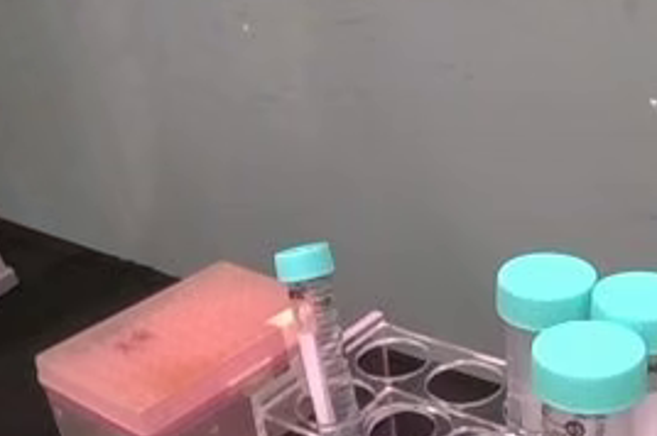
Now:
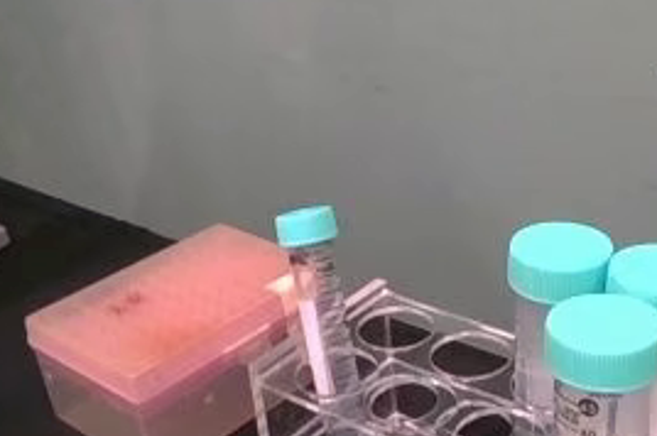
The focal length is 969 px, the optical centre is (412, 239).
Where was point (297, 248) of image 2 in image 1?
[296, 283]
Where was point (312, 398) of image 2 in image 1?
[313, 427]
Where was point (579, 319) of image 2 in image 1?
[563, 345]
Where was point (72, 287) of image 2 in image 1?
[80, 326]
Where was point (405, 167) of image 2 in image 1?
[403, 201]
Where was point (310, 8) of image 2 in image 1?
[307, 48]
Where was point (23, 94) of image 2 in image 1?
[27, 137]
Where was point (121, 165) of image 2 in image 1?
[125, 205]
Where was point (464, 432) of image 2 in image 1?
out of view
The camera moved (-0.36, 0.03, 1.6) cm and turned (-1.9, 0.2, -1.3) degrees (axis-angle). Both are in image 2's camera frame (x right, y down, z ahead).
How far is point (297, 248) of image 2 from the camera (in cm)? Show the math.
Same point in image 1: (296, 283)
Lens distortion: small
Without the rotation = (296, 283) rotated by (1.9, -0.2, 1.3) degrees = (292, 248)
Disparity in x = 292 - 297 = -5 px, too small to triangulate
Depth by eye ≈ 34.0 cm
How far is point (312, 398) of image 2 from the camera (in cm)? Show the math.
Same point in image 1: (313, 427)
Lens distortion: small
Without the rotation = (313, 427) rotated by (1.9, -0.2, 1.3) degrees = (306, 392)
Disparity in x = 306 - 312 = -6 px, too small to triangulate
Depth by eye ≈ 35.5 cm
